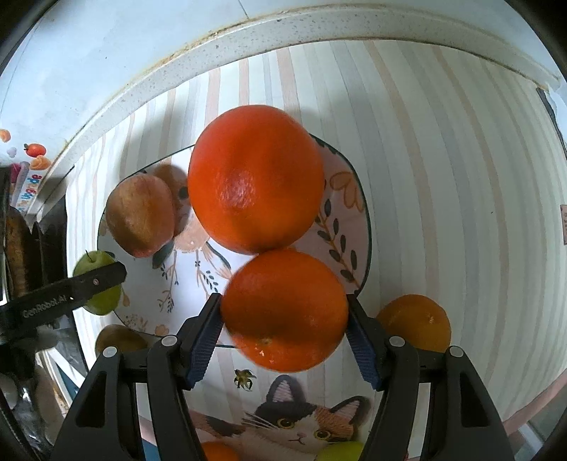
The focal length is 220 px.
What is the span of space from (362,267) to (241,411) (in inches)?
7.20

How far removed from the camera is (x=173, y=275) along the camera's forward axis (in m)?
0.18

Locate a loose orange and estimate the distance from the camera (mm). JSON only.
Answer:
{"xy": [413, 323], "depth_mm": 98}

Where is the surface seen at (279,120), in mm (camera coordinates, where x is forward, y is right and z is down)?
(93, -1, -56)

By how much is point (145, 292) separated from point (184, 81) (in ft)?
0.81

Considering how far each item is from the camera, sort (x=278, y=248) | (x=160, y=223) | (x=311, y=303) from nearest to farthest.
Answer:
1. (x=311, y=303)
2. (x=278, y=248)
3. (x=160, y=223)

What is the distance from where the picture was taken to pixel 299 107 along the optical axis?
0.534ft

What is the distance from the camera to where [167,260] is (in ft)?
0.59

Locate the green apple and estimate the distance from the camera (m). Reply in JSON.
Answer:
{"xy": [107, 302], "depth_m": 0.129}

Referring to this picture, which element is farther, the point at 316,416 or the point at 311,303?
the point at 316,416

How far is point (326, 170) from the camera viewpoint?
0.14m

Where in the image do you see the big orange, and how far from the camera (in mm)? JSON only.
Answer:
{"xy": [255, 187], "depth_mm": 90}

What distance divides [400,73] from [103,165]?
394 millimetres

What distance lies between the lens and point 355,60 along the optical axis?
150 mm

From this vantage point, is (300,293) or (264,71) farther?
(264,71)

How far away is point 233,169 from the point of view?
8.8 centimetres

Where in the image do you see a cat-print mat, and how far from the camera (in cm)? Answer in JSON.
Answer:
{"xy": [301, 418], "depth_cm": 15.3}

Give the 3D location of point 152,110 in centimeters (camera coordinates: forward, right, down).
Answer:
(20.9, -16.8, -16.8)

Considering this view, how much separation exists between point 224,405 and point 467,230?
0.897 ft

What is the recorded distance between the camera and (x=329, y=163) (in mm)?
132

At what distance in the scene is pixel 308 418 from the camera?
5.96 inches
